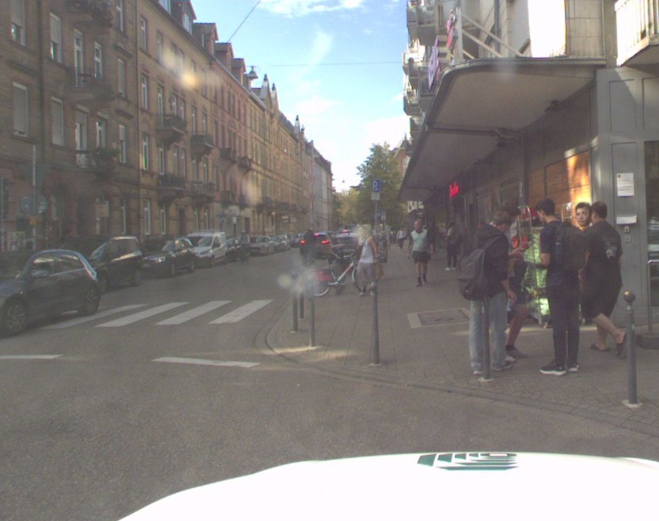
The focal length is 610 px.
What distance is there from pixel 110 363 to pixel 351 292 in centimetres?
833

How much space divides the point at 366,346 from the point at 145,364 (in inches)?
107

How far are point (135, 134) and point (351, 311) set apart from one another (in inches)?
1079

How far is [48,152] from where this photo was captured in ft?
88.8

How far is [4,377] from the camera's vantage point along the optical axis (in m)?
7.91

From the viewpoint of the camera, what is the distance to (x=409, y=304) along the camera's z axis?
1220 cm

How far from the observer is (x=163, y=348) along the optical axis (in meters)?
9.45

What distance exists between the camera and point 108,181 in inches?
1202

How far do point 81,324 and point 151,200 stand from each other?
26.8 meters

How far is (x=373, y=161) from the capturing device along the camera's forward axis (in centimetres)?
7889

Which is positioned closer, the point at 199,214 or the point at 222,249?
the point at 222,249

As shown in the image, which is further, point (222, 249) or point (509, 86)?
point (222, 249)

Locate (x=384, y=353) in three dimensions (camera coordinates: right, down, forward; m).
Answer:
(0.75, 1.14, 7.68)

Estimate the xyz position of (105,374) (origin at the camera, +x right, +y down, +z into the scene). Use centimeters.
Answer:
(-245, 128, 783)

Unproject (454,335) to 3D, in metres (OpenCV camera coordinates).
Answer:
(1.79, 1.03, 8.33)

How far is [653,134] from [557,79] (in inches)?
59.0

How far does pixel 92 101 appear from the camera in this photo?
30294mm

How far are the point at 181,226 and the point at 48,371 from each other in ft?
120

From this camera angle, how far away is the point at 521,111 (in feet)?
32.9

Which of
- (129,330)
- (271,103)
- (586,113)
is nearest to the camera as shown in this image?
(586,113)

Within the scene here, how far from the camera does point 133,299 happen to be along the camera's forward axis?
18183 mm

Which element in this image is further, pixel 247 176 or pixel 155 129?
pixel 247 176

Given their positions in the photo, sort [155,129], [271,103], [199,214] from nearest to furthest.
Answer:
[155,129], [199,214], [271,103]
